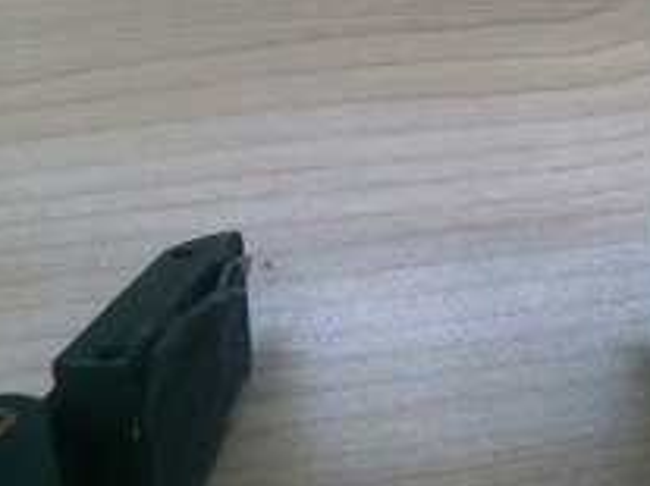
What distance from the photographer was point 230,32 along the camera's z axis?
147mm

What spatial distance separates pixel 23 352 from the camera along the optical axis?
11.6 centimetres

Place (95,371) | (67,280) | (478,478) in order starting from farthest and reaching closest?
(67,280), (478,478), (95,371)

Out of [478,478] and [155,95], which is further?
[155,95]

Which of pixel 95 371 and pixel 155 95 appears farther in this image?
pixel 155 95

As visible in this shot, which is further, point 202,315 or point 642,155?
point 642,155

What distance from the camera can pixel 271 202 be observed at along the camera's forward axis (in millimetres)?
125

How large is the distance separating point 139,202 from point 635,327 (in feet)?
0.293

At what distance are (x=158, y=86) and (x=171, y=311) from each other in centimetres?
7.9

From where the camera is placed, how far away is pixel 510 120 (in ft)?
0.423

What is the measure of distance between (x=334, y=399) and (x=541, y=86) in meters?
0.074

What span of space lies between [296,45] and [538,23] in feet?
0.169

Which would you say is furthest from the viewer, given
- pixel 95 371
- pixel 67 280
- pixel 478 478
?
pixel 67 280

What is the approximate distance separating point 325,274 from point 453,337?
24 millimetres

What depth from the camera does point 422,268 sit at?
11.6cm

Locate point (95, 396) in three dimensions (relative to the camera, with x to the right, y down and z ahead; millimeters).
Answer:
(-21, 14, 66)

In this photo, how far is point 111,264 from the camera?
122 mm

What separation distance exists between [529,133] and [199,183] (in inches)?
2.47

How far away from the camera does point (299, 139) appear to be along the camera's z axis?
0.132 m

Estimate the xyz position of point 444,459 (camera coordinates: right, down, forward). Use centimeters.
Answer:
(1.8, 3.2, 10.0)

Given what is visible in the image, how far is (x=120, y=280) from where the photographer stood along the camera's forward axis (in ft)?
0.394

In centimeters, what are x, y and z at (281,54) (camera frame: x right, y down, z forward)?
(-0.9, -3.9, 14.3)

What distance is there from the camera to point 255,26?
0.483 feet
